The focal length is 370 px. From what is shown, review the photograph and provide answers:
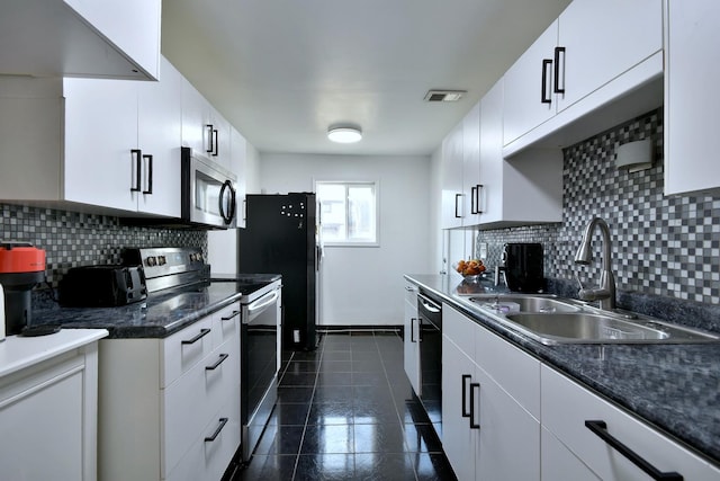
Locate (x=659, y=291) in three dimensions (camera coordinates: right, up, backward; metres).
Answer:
(1.06, -0.18, -1.30)

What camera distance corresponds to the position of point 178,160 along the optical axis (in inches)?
74.8

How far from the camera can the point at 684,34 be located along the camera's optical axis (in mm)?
874

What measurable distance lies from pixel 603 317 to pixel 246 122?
3357mm

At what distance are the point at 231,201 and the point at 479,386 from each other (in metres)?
1.94

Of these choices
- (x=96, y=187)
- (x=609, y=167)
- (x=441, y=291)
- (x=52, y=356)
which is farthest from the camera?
(x=441, y=291)

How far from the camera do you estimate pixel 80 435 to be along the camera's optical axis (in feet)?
3.32

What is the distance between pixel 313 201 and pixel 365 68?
1.85 m

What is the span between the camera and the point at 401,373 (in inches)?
130

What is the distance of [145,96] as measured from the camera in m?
1.57

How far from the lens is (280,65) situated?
2.46 metres

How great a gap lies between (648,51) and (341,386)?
2.77 meters

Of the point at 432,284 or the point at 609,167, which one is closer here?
the point at 609,167

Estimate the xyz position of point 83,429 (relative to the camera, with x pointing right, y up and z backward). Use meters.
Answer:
(-0.77, -0.53, -1.03)

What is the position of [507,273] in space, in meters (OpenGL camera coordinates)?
(0.86, -0.19, -2.14)

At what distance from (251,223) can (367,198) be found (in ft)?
5.55

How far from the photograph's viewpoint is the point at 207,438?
4.82 feet

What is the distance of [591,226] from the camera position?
55.0 inches

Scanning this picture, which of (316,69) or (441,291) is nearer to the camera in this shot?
(441,291)

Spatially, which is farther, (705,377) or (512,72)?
(512,72)

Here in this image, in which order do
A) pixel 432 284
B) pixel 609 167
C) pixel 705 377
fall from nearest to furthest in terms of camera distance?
pixel 705 377, pixel 609 167, pixel 432 284

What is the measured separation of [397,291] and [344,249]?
909 millimetres

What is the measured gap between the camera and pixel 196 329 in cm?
139
